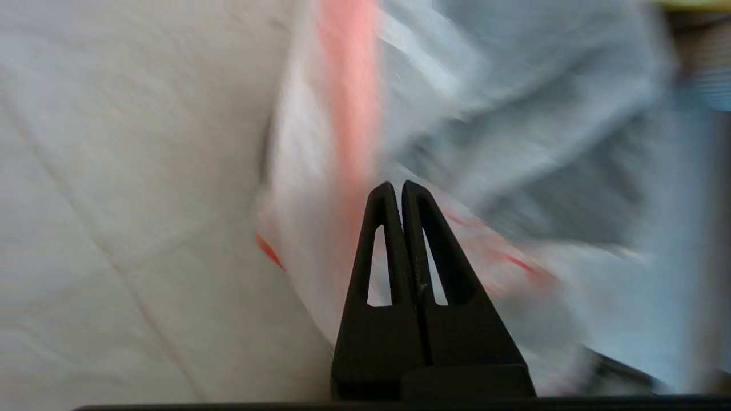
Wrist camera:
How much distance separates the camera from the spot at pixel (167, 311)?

~39.1 centimetres.

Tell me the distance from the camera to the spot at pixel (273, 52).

~39.6 centimetres.

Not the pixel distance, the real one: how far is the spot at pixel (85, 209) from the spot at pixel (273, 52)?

~24.1 centimetres.

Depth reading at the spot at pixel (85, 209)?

~34.7 centimetres.

